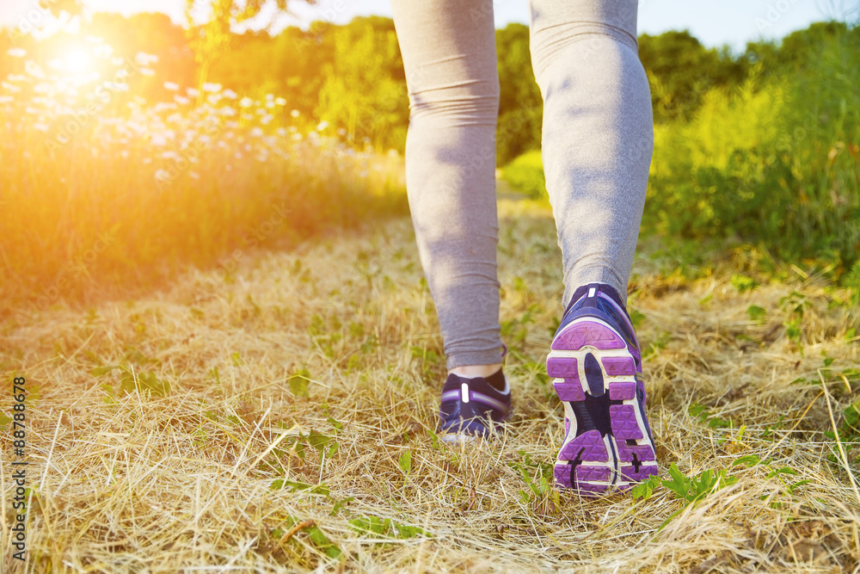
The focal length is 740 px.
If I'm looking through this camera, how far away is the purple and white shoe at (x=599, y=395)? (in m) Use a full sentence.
Along the camera's viewing axis, the purple and white shoe at (x=599, y=395) is 0.85 m out.
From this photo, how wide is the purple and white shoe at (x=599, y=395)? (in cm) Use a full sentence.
To fit around the purple and white shoe at (x=599, y=395), the fingers should spread 10 cm.
